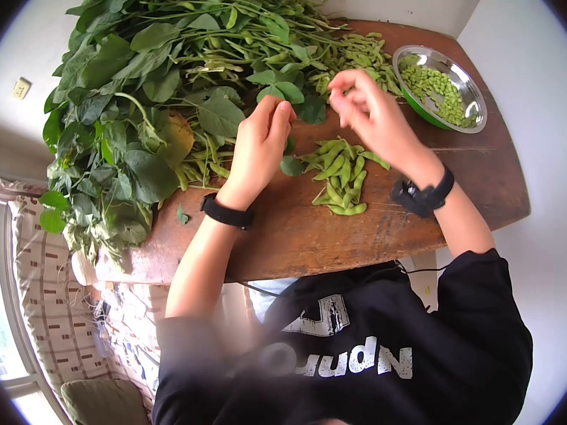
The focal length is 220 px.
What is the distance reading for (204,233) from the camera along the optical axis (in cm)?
26.0

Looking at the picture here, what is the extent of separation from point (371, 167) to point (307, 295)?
0.281 metres

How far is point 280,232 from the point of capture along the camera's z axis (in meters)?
0.332

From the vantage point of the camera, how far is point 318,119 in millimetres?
347

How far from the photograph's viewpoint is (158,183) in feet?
0.952

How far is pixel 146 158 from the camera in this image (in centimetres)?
26.4

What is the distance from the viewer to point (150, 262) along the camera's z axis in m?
0.349

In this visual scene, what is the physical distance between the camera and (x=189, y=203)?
35.6 centimetres

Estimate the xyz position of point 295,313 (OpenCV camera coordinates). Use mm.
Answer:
(25, 212, 424)

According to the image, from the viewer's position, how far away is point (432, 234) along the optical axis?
30.4cm

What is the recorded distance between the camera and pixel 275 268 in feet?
1.066

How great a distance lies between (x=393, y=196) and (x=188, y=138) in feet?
1.071

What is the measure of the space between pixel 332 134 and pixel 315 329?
0.311 meters

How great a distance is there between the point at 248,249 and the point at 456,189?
316 millimetres

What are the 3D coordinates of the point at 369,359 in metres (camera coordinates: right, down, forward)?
(0.087, 0.149, 0.171)

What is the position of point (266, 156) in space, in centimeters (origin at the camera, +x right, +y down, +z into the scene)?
(-1.9, -6.3, 23.9)

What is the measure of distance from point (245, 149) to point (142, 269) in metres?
0.314
